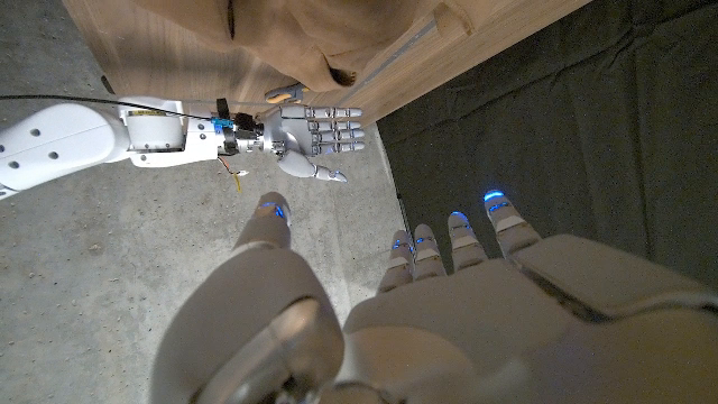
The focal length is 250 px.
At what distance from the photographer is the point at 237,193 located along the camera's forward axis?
0.814m

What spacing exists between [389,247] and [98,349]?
971mm

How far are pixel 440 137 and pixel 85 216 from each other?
3.409 feet

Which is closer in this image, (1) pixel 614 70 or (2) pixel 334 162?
(1) pixel 614 70

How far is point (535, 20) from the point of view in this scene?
48.1 centimetres

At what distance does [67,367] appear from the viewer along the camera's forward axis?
586mm

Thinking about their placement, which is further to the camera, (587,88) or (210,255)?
(210,255)

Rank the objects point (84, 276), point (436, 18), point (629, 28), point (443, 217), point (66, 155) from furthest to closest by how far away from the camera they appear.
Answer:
point (443, 217) → point (84, 276) → point (629, 28) → point (436, 18) → point (66, 155)

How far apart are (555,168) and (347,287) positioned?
782mm

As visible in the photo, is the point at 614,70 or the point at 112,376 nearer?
the point at 614,70

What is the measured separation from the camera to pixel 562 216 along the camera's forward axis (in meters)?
0.657

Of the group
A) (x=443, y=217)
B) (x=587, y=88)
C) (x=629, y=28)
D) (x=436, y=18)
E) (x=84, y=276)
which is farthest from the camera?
(x=443, y=217)

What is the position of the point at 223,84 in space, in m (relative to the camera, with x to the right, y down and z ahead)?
(-0.296, -0.258, 0.538)

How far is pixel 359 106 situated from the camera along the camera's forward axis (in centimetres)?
77.5

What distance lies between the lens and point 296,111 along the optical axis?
1.482 feet

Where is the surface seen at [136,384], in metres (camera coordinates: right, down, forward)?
(-0.591, 0.412, 0.655)

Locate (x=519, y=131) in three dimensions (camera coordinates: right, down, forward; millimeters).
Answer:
(437, -207, 680)

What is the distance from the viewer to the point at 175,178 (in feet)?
2.383

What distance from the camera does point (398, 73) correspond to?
596 millimetres

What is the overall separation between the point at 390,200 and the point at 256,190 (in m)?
0.597

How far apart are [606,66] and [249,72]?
2.422 feet

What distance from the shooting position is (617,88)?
1.682ft

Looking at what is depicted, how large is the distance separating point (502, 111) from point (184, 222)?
0.960m
